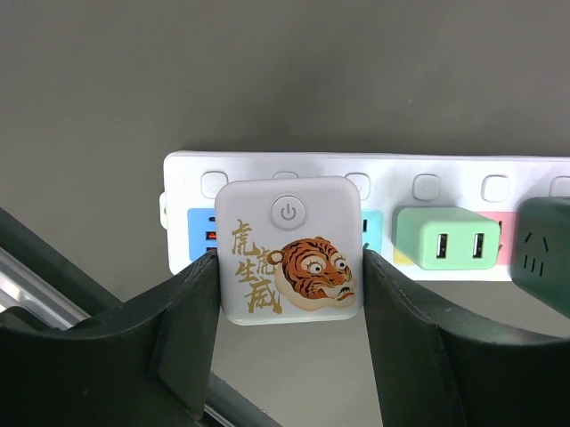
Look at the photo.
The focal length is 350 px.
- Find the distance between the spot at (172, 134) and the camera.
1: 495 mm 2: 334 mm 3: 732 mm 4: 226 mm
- 4
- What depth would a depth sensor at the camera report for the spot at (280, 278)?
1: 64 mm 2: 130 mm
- 2
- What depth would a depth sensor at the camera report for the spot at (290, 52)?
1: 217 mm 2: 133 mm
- 1
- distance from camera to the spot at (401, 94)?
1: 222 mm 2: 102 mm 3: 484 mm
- 1
